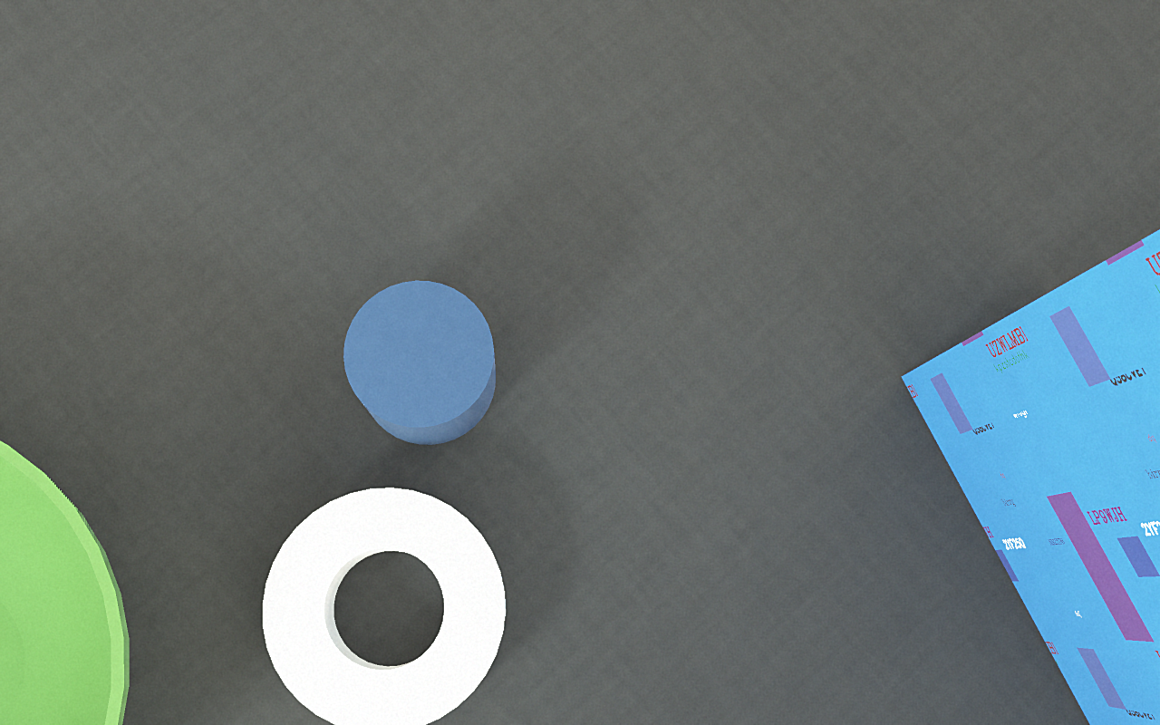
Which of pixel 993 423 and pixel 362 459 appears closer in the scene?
pixel 993 423

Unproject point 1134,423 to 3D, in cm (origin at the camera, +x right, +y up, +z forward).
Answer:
(11.5, -1.3, 26.9)

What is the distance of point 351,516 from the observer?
0.350 meters

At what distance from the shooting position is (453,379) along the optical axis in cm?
33.8

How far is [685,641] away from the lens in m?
0.368

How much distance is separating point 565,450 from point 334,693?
0.093m

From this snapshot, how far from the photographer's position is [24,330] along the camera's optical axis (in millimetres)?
374

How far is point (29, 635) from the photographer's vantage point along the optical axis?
1.164 ft

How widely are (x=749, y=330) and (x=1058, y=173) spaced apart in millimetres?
109

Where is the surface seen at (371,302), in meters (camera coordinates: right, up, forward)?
(-0.055, 0.016, 0.341)

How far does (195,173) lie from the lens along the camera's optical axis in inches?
15.15

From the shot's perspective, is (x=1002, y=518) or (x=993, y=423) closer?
(x=993, y=423)

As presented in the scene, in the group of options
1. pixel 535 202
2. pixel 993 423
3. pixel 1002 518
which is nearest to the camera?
pixel 993 423

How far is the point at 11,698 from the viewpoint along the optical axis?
0.352 m

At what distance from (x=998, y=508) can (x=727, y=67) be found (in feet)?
0.506

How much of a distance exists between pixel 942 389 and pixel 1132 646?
0.082 meters

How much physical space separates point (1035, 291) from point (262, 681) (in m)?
0.253

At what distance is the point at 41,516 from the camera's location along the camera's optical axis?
1.123 feet

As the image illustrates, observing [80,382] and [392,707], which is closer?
[392,707]

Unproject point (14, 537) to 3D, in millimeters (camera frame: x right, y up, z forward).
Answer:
(-154, -48, 353)

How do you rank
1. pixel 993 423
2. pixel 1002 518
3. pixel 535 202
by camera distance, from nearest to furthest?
pixel 993 423 → pixel 1002 518 → pixel 535 202

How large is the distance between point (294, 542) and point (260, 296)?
76 mm

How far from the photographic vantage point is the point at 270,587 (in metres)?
0.346
